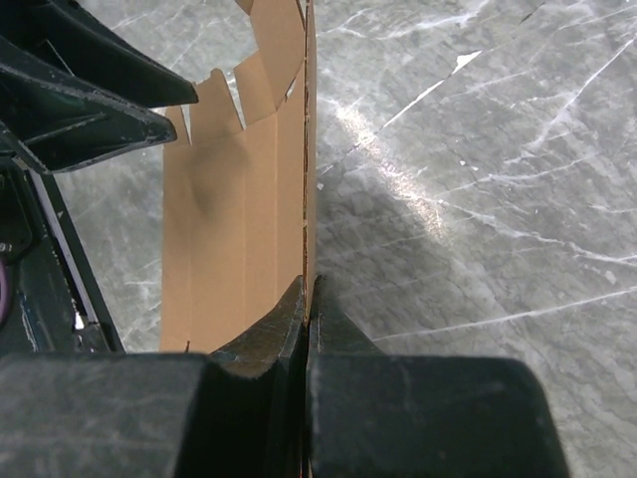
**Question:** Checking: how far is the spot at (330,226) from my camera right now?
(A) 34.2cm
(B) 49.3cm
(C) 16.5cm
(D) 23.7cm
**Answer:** A

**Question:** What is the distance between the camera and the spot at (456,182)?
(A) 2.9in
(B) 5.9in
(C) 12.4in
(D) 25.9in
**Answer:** C

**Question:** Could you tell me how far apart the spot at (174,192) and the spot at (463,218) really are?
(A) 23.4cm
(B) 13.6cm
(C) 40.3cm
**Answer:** A

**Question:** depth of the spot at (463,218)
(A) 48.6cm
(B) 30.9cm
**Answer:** B

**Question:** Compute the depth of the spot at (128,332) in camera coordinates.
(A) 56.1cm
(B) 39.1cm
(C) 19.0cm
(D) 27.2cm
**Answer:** B

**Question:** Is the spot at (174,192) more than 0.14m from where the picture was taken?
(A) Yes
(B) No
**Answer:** A

